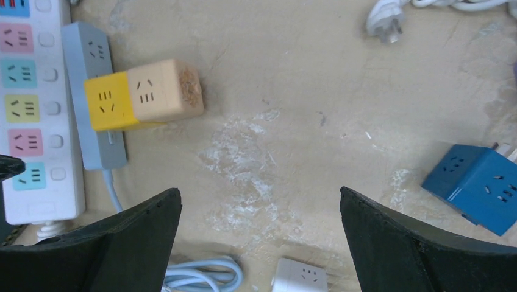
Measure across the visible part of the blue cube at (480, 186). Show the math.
True size ≈ 6.0 cm
Endpoints: (461, 213), (502, 156)
Apparent size = √((502 - 461)² + (213 - 156)²) = 70 px
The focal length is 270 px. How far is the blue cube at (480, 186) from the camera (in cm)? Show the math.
Depth = focal length · true size / apparent size = 270 · 6.0 / 70 = 23.1 cm
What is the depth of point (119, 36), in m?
0.342
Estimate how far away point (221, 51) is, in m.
0.321
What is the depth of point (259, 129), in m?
0.321
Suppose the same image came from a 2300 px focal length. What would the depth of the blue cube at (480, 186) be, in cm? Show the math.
Depth = focal length · true size / apparent size = 2300 · 6.0 / 70 = 197.1 cm
